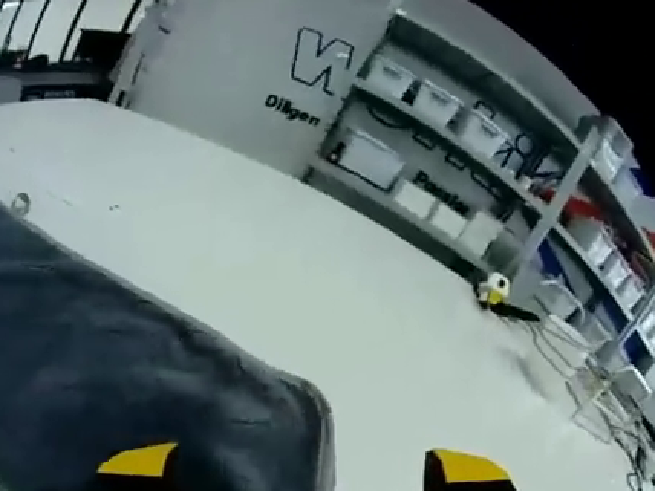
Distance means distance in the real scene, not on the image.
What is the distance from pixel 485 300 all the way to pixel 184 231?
0.699 m

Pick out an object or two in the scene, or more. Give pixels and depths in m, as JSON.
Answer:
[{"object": "towel", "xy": [49, 337], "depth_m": 0.138}]

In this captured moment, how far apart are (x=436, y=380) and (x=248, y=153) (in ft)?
8.049

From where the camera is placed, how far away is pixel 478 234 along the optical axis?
2.117m

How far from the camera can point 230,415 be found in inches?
6.42

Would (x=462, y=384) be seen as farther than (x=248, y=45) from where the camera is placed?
No

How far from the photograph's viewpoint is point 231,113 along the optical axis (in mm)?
2388

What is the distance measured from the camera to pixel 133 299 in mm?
204

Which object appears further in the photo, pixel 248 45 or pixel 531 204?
pixel 248 45

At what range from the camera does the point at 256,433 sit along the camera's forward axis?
0.160 metres

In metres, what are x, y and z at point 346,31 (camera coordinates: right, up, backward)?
(0.190, 1.704, -2.147)

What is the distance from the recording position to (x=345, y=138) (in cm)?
216.2

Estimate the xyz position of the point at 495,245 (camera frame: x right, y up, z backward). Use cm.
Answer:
(122.7, 4.6, -216.2)

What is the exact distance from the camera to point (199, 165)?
0.605m

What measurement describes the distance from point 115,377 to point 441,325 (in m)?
0.480

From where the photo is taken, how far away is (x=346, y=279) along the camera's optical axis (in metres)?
0.460

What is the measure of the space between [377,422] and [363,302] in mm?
200
